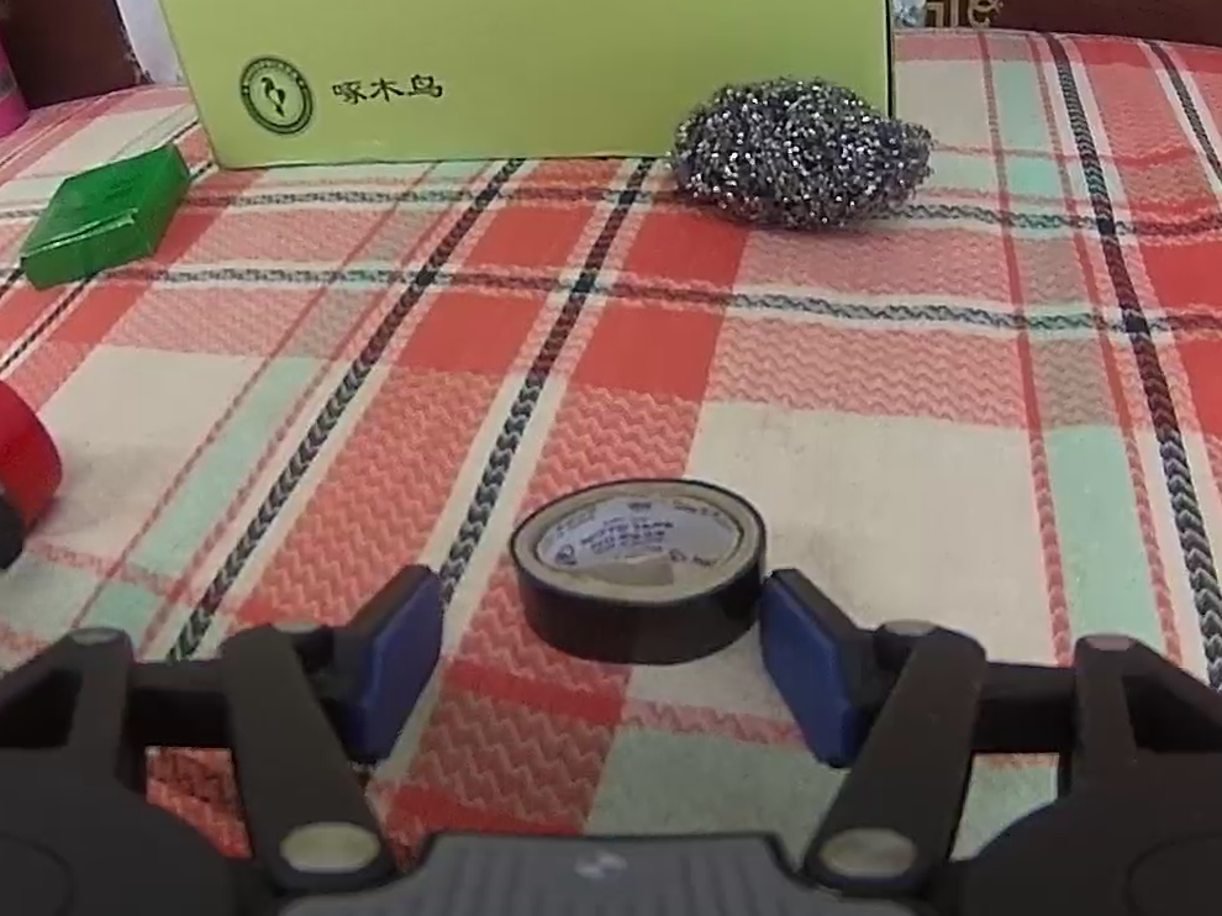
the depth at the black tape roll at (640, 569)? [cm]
about 14.1 centimetres
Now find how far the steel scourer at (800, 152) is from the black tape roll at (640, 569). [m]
about 0.153 metres
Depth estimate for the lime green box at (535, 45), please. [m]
about 0.297 metres
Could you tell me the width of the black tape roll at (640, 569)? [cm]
about 3.9 centimetres
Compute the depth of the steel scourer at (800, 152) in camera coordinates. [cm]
about 25.2 centimetres
